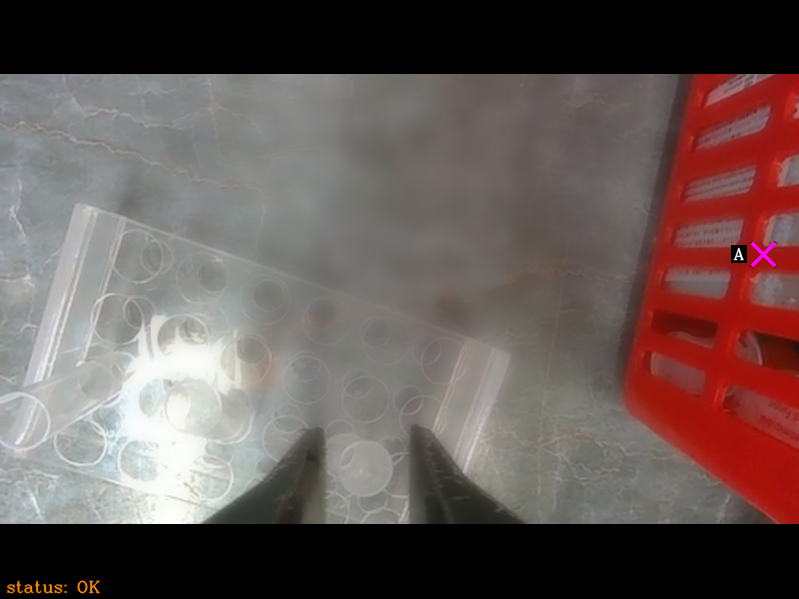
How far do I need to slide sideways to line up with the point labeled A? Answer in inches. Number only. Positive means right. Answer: 3.9
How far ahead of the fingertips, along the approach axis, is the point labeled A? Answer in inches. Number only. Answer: 1.6
